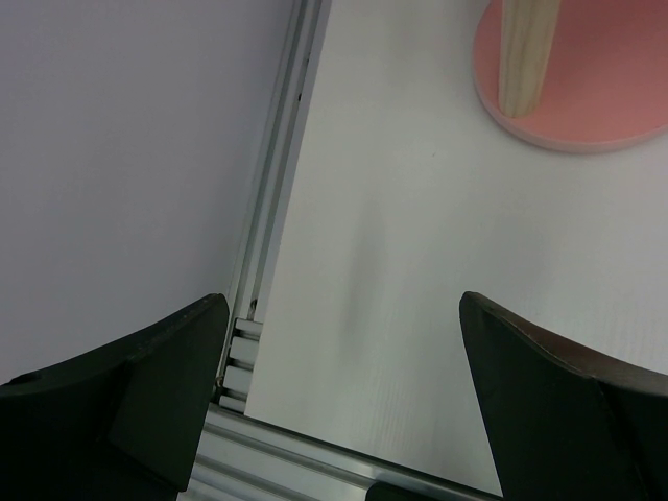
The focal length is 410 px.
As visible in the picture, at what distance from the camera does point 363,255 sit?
0.367 m

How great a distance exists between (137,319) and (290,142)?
23.2 centimetres

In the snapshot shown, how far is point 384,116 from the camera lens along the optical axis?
0.388m

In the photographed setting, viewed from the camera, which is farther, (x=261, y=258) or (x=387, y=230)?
(x=261, y=258)

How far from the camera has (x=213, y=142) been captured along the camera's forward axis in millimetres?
405

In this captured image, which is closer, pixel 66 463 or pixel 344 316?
pixel 66 463

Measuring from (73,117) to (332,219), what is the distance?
21.6cm

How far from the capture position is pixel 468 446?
1.006 feet

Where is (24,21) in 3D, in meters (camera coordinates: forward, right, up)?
(0.246, -0.191, 0.140)

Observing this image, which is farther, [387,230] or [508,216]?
[387,230]

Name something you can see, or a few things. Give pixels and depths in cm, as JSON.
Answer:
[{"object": "rail", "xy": [275, 209], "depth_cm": 43.1}]

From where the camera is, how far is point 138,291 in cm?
34.9

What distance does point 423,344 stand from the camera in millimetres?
333

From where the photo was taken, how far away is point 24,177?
257 mm

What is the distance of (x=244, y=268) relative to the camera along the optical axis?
0.438 metres

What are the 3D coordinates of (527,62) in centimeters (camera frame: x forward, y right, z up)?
(25.8, 12.0, 12.1)

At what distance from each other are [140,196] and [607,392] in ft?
1.153

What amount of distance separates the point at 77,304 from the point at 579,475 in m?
0.330
